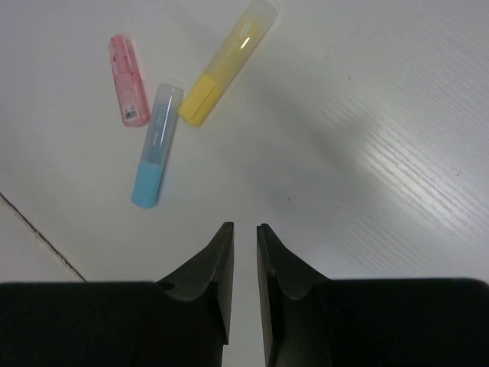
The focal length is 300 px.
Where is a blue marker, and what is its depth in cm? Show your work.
Location: (154, 145)
Endpoints: (142, 206), (172, 86)
Size in the image = sqrt((172 - 142)^2 + (206 - 86)^2) = 124 px
Physical size ≈ 11.5 cm
Distance = focal length * physical size / size in the image = 300 * 11.5 / 124 = 27.8 cm
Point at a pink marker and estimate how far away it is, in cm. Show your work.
Location: (127, 90)
Endpoints: (117, 34), (138, 126)
Size in the image = sqrt((138 - 117)^2 + (126 - 34)^2) = 94 px
Physical size ≈ 8.6 cm
Distance = focal length * physical size / size in the image = 300 * 8.6 / 94 = 27.4 cm
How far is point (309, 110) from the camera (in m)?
0.24
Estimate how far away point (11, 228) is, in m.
0.37
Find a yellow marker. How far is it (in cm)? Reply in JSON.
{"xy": [226, 63], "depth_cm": 24.6}
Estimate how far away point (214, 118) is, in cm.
26.7
